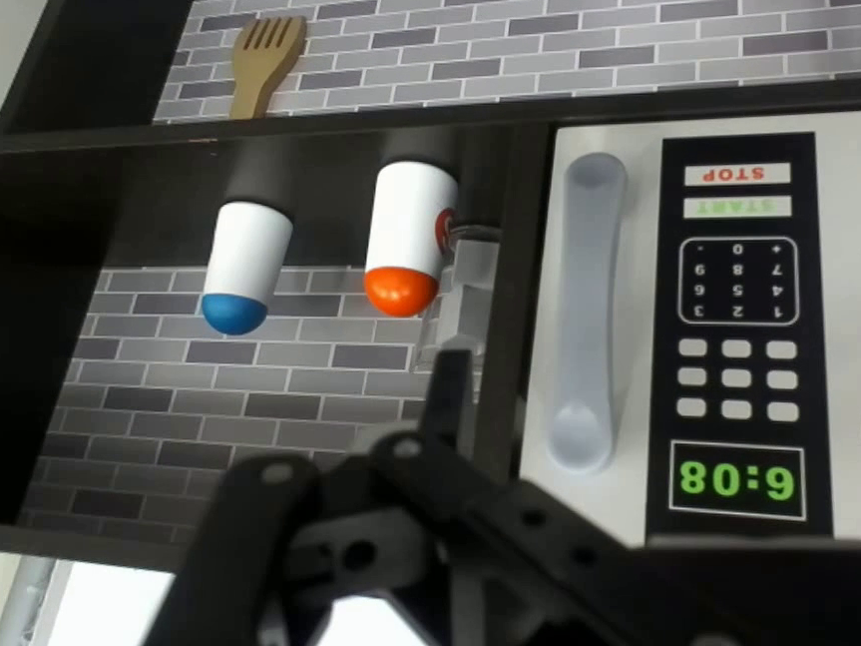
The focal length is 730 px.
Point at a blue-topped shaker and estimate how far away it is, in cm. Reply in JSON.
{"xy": [247, 257], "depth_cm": 32.9}
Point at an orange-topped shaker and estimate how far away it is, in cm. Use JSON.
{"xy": [410, 227], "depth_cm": 27.9}
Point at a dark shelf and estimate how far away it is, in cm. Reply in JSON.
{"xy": [323, 197], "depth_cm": 32.4}
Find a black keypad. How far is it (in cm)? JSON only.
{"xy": [737, 327], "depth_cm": 21.7}
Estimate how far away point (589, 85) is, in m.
0.405
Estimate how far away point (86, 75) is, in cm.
43.5
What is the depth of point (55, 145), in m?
0.311
